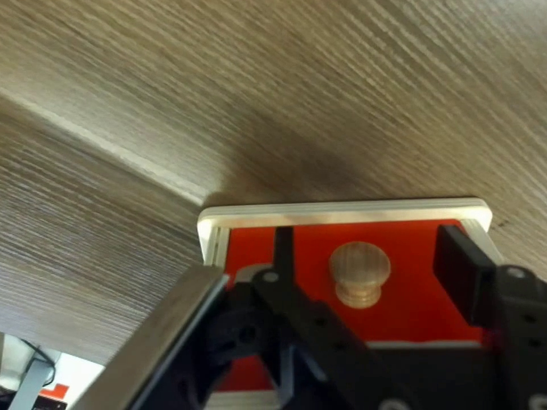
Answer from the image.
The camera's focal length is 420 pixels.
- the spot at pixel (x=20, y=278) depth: 26 centimetres
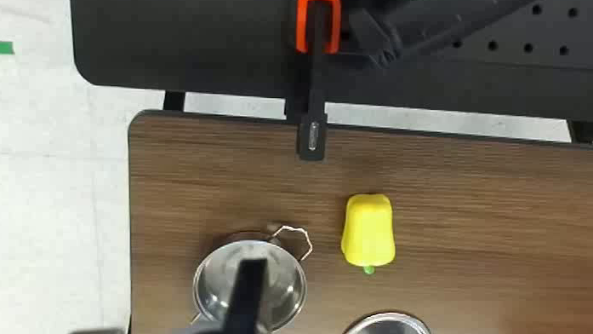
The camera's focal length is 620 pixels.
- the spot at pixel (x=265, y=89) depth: 52 centimetres
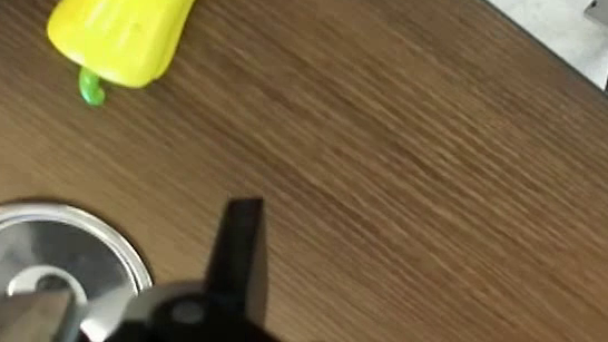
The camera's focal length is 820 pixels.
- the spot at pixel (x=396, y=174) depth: 39 centimetres
